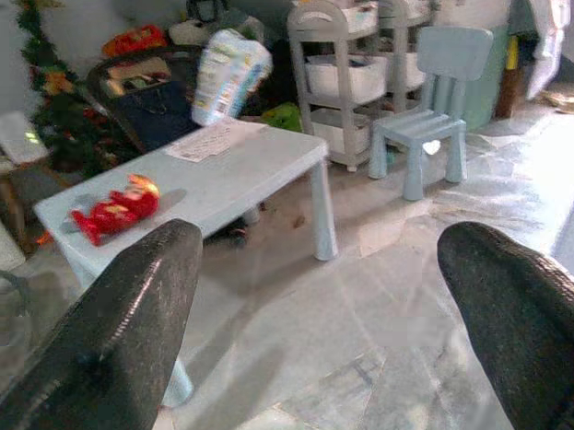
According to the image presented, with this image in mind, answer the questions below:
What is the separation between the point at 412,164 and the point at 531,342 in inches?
58.98

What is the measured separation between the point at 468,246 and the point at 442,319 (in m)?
1.068

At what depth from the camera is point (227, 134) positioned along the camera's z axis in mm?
1239

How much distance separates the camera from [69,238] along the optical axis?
0.852 m

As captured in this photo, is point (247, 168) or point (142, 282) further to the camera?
point (247, 168)

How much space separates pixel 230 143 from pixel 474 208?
955 mm

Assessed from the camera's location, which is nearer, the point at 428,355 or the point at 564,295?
the point at 564,295

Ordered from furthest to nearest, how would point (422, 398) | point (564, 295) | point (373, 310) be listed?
1. point (373, 310)
2. point (422, 398)
3. point (564, 295)

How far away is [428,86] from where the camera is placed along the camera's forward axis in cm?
158.9

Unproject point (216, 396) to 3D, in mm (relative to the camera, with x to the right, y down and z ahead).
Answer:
(-179, 463, 960)

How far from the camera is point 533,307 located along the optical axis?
66 millimetres

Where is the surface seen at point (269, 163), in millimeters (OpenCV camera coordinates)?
(-48, -140, 1011)

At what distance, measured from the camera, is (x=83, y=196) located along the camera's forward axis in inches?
38.56

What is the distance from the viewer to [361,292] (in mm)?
1169

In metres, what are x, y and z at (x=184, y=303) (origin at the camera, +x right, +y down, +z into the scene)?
(-0.024, 0.021, 0.089)

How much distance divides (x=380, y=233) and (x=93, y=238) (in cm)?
96.7

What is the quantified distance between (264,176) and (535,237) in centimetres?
96.2

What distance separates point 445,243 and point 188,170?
101.6 centimetres

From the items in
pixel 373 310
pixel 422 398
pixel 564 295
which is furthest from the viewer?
pixel 373 310

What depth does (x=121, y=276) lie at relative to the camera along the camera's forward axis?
0.069 m

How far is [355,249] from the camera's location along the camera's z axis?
4.395 ft

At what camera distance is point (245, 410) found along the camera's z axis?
92.1 cm

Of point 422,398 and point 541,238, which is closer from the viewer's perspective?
point 422,398
